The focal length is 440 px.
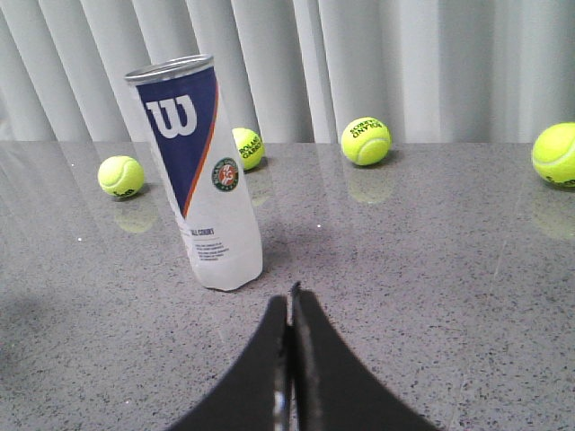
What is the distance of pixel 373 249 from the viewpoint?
1.463 feet

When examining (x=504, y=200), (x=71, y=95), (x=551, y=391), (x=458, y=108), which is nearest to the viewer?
(x=551, y=391)

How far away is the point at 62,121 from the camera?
105.4cm

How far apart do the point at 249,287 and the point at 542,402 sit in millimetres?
249

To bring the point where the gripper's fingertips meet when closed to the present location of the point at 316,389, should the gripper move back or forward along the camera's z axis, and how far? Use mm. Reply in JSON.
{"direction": "back", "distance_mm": 44}

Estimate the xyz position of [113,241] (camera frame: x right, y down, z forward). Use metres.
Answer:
(-0.218, 0.047, 0.567)

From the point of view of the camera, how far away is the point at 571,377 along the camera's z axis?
0.278 meters

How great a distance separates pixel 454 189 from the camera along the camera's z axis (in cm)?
52.6

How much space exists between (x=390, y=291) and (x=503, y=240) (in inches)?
5.00

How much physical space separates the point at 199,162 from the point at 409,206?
0.266 meters

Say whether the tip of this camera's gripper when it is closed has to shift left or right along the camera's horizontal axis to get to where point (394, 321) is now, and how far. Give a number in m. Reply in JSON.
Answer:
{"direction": "right", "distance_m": 0.084}

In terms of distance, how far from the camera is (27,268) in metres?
0.546

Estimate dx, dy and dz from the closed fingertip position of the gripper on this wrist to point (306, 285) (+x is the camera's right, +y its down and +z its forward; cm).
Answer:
(1.8, 4.3, 29.5)

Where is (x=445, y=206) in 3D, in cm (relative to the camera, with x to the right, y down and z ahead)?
(17.9, 0.2, 49.4)

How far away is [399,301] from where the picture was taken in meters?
0.370

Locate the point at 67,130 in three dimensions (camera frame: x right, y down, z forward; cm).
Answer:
(-51.7, -17.8, 106.3)

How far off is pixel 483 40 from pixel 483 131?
4.99 inches

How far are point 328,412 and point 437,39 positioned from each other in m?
0.624

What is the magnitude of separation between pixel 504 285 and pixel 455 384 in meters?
0.112

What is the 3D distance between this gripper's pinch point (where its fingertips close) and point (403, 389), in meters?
0.212

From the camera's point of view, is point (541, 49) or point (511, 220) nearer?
point (511, 220)

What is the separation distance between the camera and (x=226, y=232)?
39.1cm

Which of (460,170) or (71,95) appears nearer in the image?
(460,170)

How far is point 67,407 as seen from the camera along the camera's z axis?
334mm

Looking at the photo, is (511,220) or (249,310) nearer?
(249,310)

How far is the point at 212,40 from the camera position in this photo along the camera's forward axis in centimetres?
77.6

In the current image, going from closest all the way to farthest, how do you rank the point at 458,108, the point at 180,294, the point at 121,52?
1. the point at 180,294
2. the point at 458,108
3. the point at 121,52
